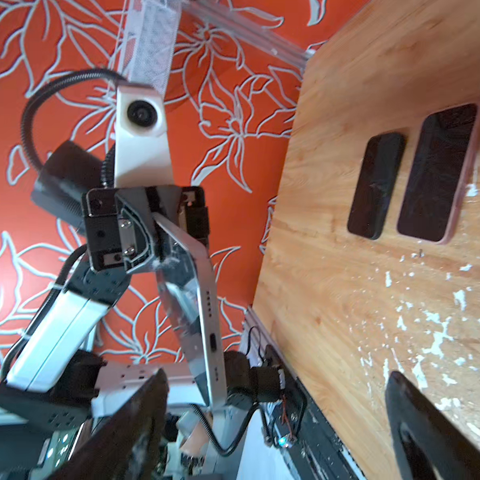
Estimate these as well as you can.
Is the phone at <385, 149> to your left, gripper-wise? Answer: no
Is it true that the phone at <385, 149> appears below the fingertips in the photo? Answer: no
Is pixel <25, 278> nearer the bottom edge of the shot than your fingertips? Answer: no
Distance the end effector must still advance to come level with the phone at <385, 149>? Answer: 35.1 cm
